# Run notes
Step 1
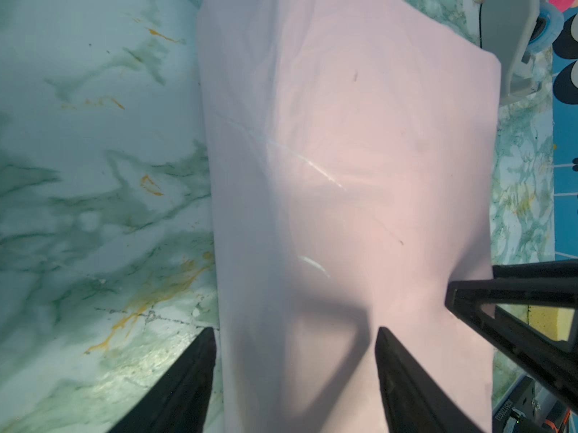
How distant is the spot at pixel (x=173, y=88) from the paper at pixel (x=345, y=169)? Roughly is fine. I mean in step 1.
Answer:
10 cm
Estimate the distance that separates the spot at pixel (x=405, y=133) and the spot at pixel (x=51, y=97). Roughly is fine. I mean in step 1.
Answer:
15 cm
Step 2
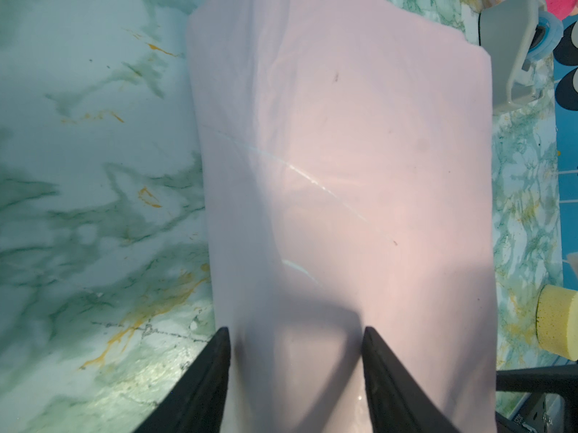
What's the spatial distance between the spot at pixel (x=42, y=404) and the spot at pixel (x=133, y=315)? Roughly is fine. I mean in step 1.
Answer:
4 cm
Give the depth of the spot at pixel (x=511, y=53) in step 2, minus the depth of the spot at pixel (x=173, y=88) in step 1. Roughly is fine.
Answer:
14 cm
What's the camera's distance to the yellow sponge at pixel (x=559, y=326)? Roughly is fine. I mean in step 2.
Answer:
37 cm
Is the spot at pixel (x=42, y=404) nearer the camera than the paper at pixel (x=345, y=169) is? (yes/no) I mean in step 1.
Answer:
No
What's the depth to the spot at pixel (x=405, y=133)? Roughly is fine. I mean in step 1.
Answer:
10 cm
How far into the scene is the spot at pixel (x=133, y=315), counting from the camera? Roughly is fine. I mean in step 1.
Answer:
12 cm
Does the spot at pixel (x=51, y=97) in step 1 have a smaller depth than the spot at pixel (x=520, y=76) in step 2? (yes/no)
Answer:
Yes
